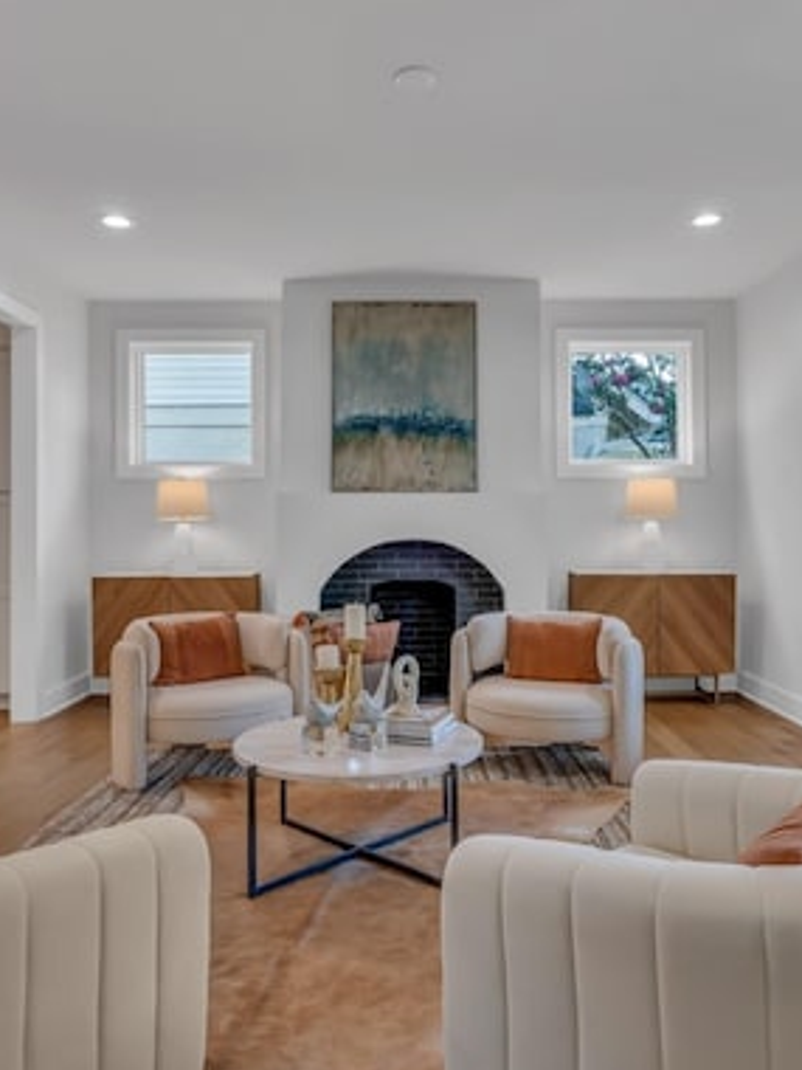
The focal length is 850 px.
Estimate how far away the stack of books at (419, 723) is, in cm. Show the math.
Endpoints: (386, 724), (453, 719)
Physical size ~ 22.3 cm
Apparent size = sqrt((453 - 386)**2 + (724 - 719)**2) = 67 px
Depth = focal length * physical size / apparent size = 850 * 22.3 / 67 = 282.9 cm
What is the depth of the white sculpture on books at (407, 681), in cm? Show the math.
Endpoints: (405, 654), (405, 716)
Physical size ~ 21.6 cm
Apparent size = 716 - 654 = 62 px
Depth = focal length * physical size / apparent size = 850 * 21.6 / 62 = 296.1 cm
